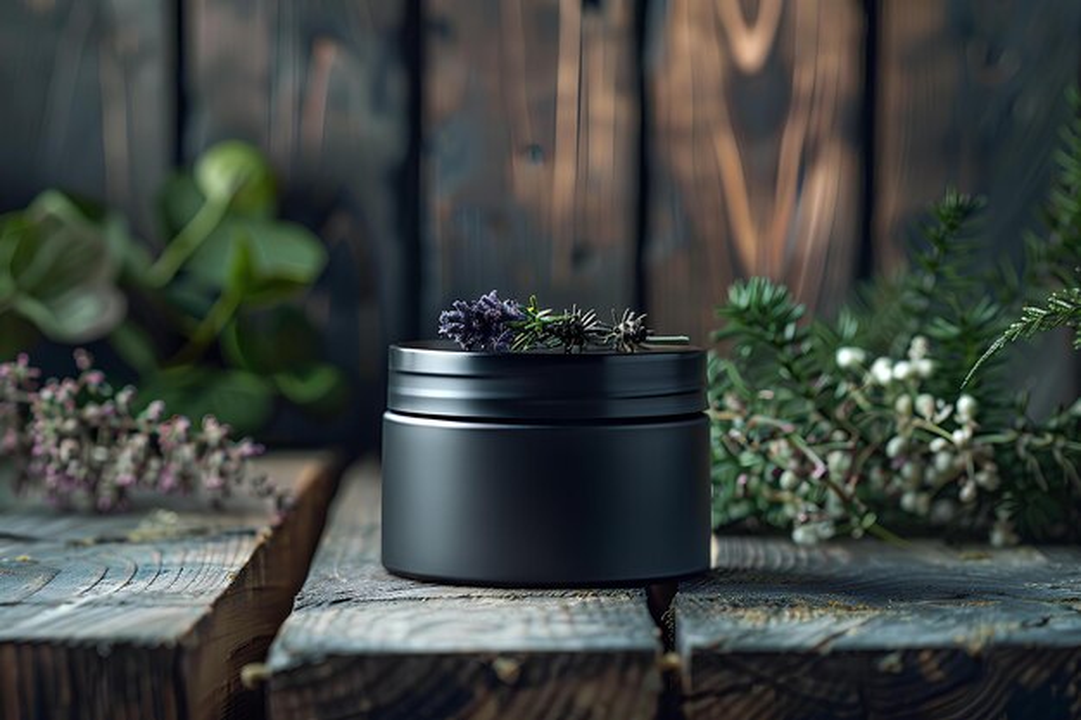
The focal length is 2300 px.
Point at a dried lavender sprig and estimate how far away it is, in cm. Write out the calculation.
Position in the image: (544, 328)
Opposite edges: (439, 320), (689, 341)
Apparent size = sqrt((689 - 439)^2 + (341 - 320)^2) = 251 px
True size: about 5.9 cm
Distance = focal length * true size / apparent size = 2300 * 5.9 / 251 = 54.1 cm
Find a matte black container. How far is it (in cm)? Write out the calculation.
Position in the image: (546, 467)
Opposite edges: (384, 463), (708, 470)
Apparent size = sqrt((708 - 384)^2 + (470 - 463)^2) = 324 px
True size: about 7.3 cm
Distance = focal length * true size / apparent size = 2300 * 7.3 / 324 = 51.8 cm
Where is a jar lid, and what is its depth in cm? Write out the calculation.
Position in the image: (546, 382)
Opposite edges: (387, 382), (701, 385)
Apparent size = sqrt((701 - 387)^2 + (385 - 382)^2) = 314 px
True size: about 7.1 cm
Distance = focal length * true size / apparent size = 2300 * 7.1 / 314 = 52.0 cm
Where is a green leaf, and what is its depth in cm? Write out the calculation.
Position in the image: (268, 258)
Opposite edges: (192, 256), (325, 259)
Apparent size = sqrt((325 - 192)^2 + (259 - 256)^2) = 133 px
True size: about 4.2 cm
Distance = focal length * true size / apparent size = 2300 * 4.2 / 133 = 72.6 cm
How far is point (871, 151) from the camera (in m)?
0.747
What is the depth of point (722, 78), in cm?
74.6
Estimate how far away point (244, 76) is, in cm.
75.4
